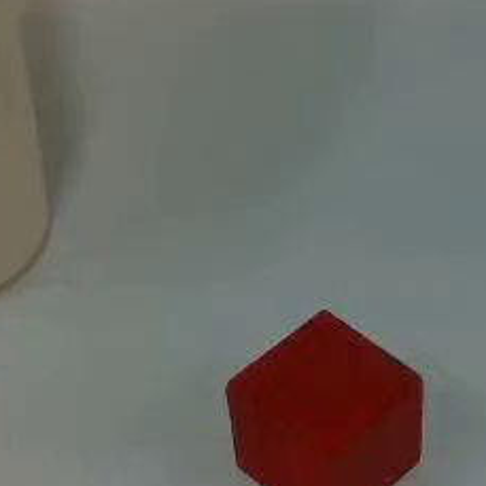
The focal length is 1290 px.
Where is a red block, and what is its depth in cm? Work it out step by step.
Position in the image: (327, 408)
Opposite edges: (262, 484), (390, 356)
Apparent size = sqrt((390 - 262)^2 + (484 - 356)^2) = 181 px
Real size ≈ 6.7 cm
Depth = focal length * real size / apparent size = 1290 * 6.7 / 181 = 47.8 cm
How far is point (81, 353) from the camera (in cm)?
51.9
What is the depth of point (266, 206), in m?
0.58
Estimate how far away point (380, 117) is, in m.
0.62
